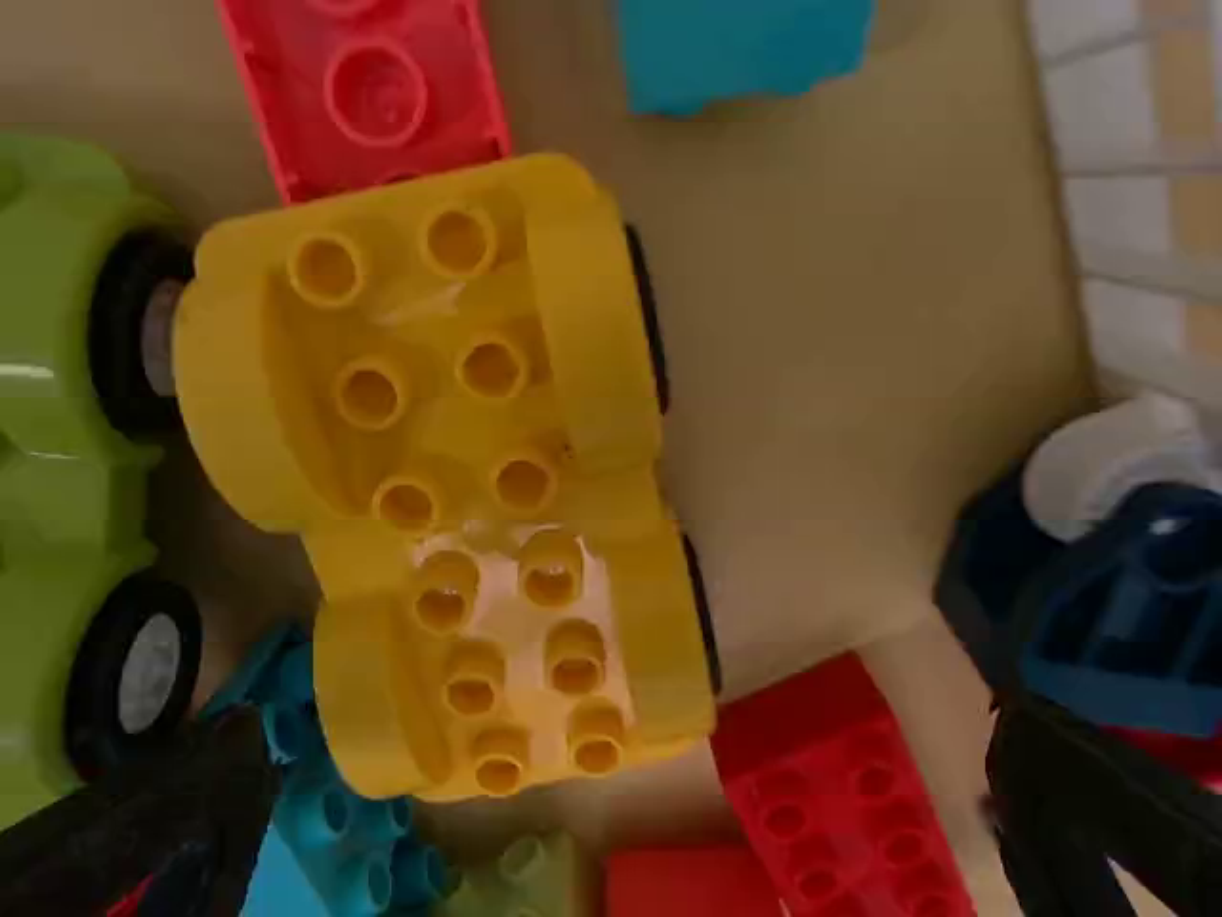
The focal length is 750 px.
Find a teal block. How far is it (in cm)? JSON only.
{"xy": [745, 42], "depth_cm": 9.7}
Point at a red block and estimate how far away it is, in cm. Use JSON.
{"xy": [363, 86], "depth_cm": 9.9}
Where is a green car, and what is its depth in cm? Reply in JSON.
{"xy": [48, 497], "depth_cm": 9.7}
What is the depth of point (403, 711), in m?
0.103
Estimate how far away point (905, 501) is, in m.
0.135
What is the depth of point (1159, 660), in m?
0.108
